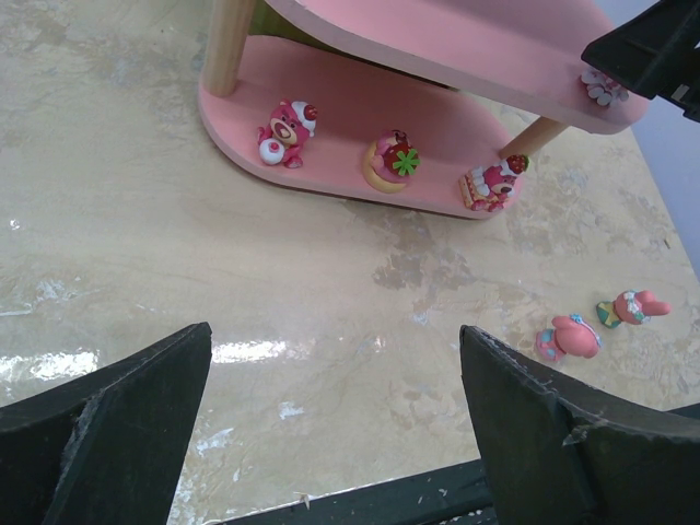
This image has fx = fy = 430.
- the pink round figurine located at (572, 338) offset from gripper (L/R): Right: 24.0 cm
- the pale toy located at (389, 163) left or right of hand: Right
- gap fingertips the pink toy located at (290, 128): 26.0 cm
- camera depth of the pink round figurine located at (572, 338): 45.2 cm
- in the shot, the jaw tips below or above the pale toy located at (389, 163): Below
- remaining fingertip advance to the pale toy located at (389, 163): 26.0 cm
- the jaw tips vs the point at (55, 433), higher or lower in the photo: Higher
